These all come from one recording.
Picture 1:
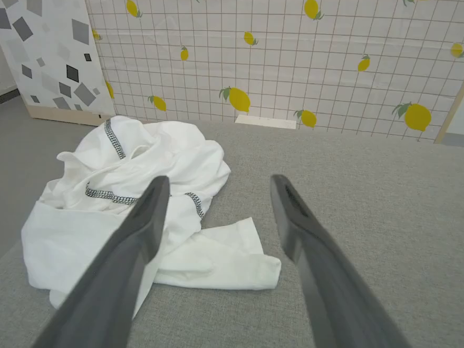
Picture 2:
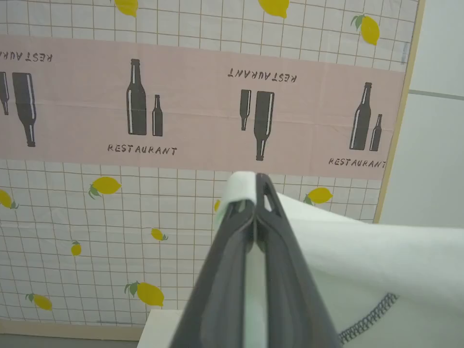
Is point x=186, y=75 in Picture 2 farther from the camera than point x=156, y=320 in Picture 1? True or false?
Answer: true
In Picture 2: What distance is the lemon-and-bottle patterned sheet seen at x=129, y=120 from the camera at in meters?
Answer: 0.608 m
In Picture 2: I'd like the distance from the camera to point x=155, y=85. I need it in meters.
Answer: 0.586 m
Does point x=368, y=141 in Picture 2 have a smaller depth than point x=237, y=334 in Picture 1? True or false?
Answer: false
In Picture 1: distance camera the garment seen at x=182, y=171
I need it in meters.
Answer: 0.267 m
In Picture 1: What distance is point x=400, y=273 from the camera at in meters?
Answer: 0.233 m
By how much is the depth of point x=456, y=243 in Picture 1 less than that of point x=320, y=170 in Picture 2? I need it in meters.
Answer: 0.408 m
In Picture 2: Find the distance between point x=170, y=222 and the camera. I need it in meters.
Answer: 0.693 m
